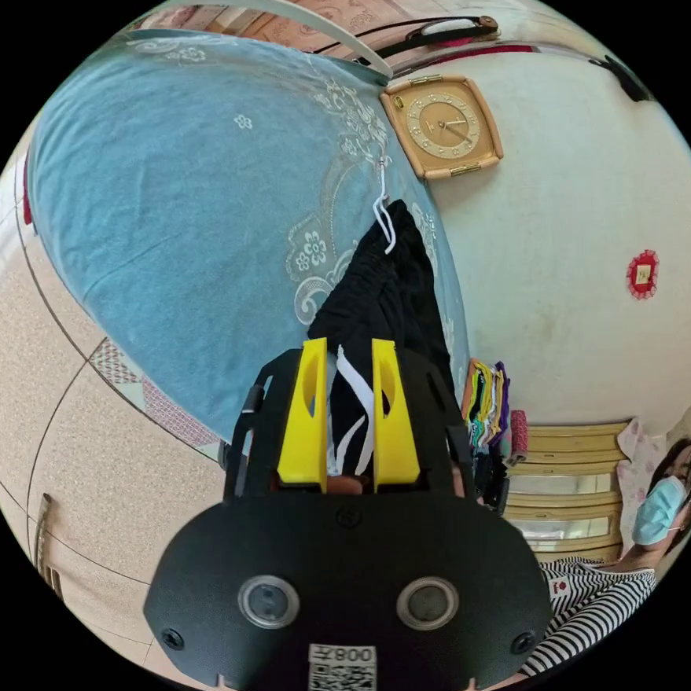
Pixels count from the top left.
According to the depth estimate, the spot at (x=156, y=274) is 11.2 centimeters from the camera.
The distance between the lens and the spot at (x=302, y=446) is 6.9 centimeters.
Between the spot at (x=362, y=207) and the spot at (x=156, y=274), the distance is 32.0 centimeters.
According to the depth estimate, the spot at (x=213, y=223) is 14.2 centimeters from the camera.
